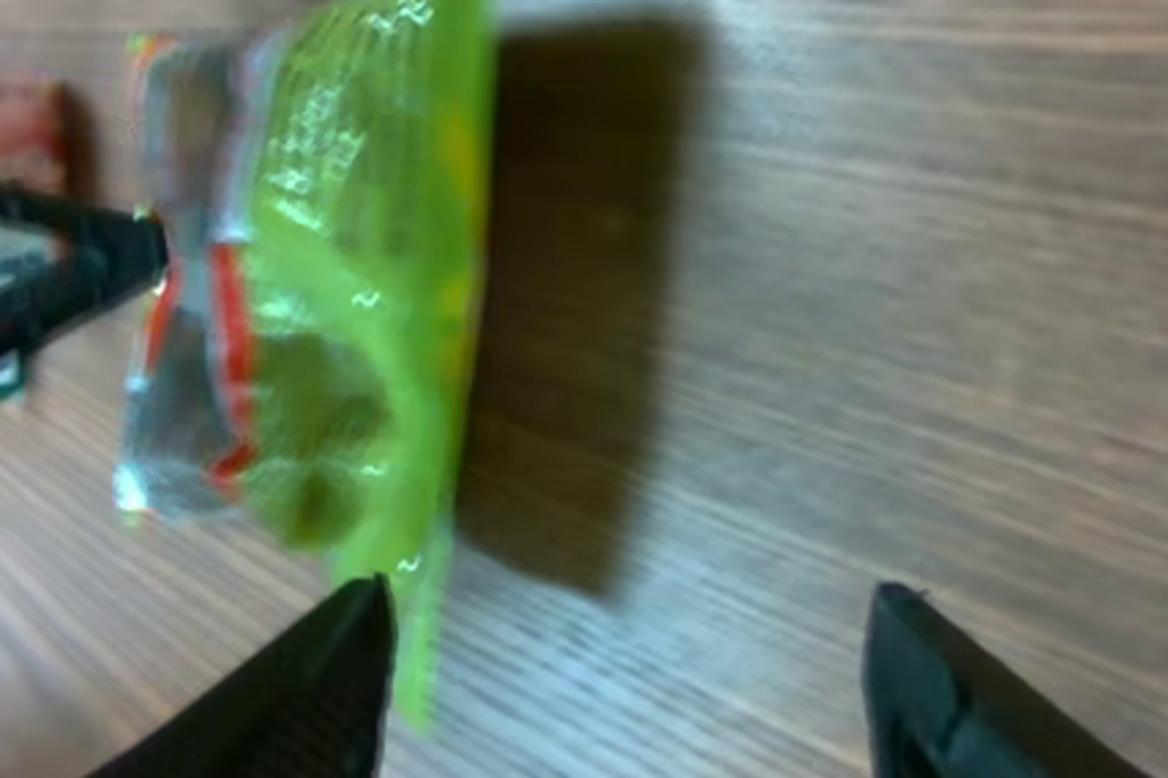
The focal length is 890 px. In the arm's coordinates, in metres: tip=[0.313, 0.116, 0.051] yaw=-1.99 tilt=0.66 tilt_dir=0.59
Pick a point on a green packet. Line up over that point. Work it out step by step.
Green packet: pixel (358, 203)
Where the gripper would land: (837, 475)
Offset right in the picture ≈ -0.076 m
Offset up in the picture ≈ 0.045 m
Picture right, in the arm's axes = (cos(yaw), sin(yaw)) = (cos(-1.99), sin(-1.99)) = (-0.407, -0.913)
Picture up, in the arm's axes = (-sin(yaw), cos(yaw)) = (0.913, -0.407)
Move = offset right × picture right + offset up × picture up = -0.076 × (-0.407, -0.913) + 0.045 × (0.913, -0.407) = (0.072, 0.051) m
Goal = tip + move = (0.313, 0.116) + (0.072, 0.051) = (0.385, 0.167) m
Distance to move = √(0.072² + 0.051²) = 0.088 m
Lined up before the move (within 0.02 m)? 0.088 ≥ 0.02, so no
